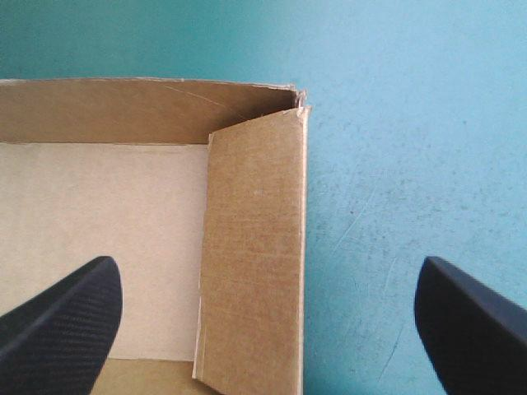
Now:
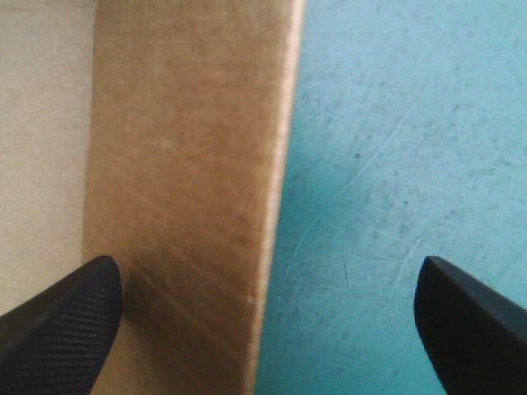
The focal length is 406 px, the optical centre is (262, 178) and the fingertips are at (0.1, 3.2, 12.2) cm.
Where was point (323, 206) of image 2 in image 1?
[336, 243]
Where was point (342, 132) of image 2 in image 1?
[341, 200]
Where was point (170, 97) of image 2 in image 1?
[257, 174]
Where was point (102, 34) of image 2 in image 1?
[216, 156]
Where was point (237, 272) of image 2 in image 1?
[293, 226]
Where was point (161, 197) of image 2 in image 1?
[256, 214]
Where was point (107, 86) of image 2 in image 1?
[219, 178]
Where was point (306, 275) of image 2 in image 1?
[331, 285]
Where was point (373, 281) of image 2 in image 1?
[372, 286]
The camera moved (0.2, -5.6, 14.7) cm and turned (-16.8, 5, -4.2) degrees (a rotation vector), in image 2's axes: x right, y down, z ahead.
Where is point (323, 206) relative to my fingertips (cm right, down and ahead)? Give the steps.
In image 1: (336, 243)
Lens distortion: small
Without the rotation = (336, 243) rotated by (16.8, -5, 4.2) degrees = (299, 127)
Parallax in y = 127 - 206 = -79 px
Pixels from centre = 127 - 178 = -51 px
Depth = (focal length * move down - pixels from centre * move ahead) / parallax = (406 * (-5.6) - (-51) * 14.7) / (-79) = (-2273.6 - (-749.7)) / (-79) = -1523.9 / (-79) = 19.3 cm
Right of the camera = (x - centre x) * depth / focal length = (323 - 262) * 19.3 / 406 = 2.9 cm
Down from the camera = (y - centre y) * depth / focal length = (206 - 178) * 19.3 / 406 = 1.3 cm
From the fingertips = (right, down, depth) - fingertips = (2.9, 1.3, 19.3) - (0.1, 3.2, 12.2) = (2.8, -1.9, 7.1) cm
Between the fingers? no
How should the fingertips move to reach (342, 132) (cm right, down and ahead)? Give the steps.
In image 1: (341, 200)
Lens distortion: small
Without the rotation = (341, 200) rotated by (16.8, -5, 4.2) degrees = (309, 84)
Parallax in y = 84 - 132 = -48 px
Pixels from centre = 84 - 178 = -94 px
Depth = (focal length * move down - pixels from centre * move ahead) / parallax = (406 * (-5.6) - (-94) * 14.7) / (-48) = (-2273.6 - (-1381.8)) / (-48) = -891.8 / (-48) = 18.6 cm
Right of the camera = (x - centre x) * depth / focal length = (342 - 262) * 18.6 / 406 = 3.7 cm
Down from the camera = (y - centre y) * depth / focal length = (132 - 178) * 18.6 / 406 = -2.1 cm
From the fingertips = (right, down, depth) - fingertips = (3.7, -2.1, 18.6) - (0.1, 3.2, 12.2) = (3.6, -5.3, 6.4) cm
Between the fingers? no
